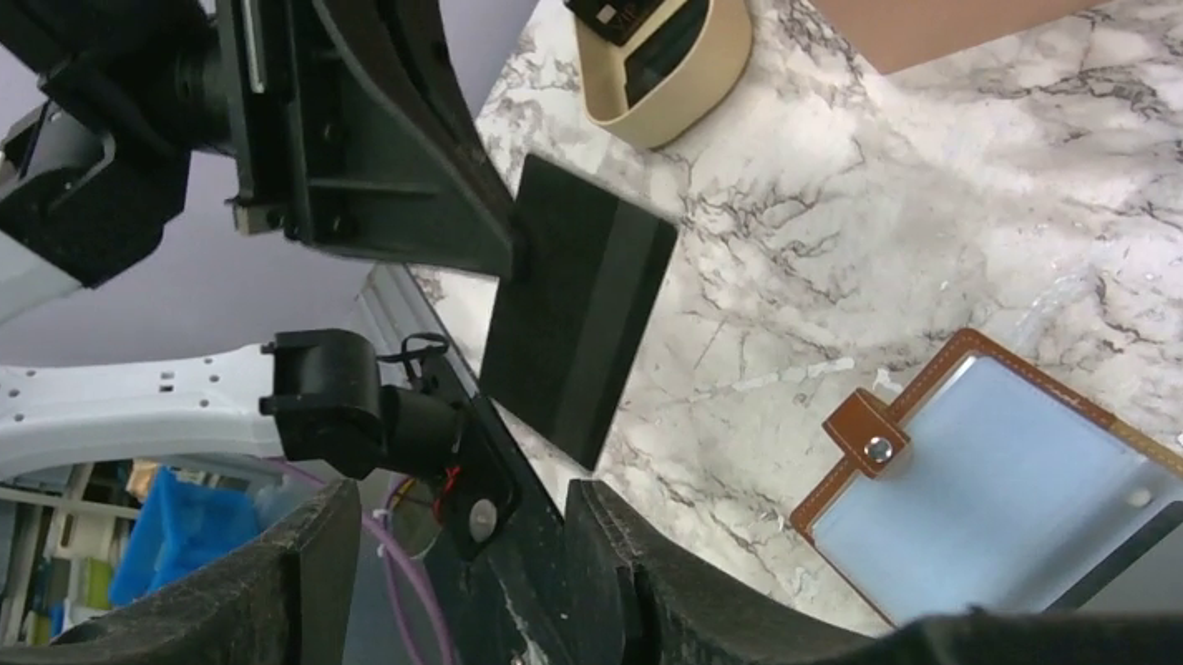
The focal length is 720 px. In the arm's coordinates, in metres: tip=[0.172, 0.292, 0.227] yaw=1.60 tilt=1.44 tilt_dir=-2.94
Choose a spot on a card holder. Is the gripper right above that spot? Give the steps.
Card holder: at (993, 488)
Where the gripper would land: (931, 607)
Gap right in the picture ≈ 0.037 m
Gap up in the picture ≈ 0.033 m
Picture right, in the arm's axes = (cos(yaw), sin(yaw)) = (cos(1.60), sin(1.60)) = (-0.029, 1.000)
Picture up, in the arm's axes = (-sin(yaw), cos(yaw)) = (-1.000, -0.029)
Move = gap right · picture right + gap up · picture up = 0.037 · (-0.029, 1.000) + 0.033 · (-1.000, -0.029) = (-0.034, 0.036) m
Goal = tip + move = (0.172, 0.292) + (-0.034, 0.036) = (0.138, 0.328) m
Length of the move = √((-0.034)² + 0.036²) = 0.050 m
Lined up (within 0.02 m)? 0.050 ≥ 0.02, so no
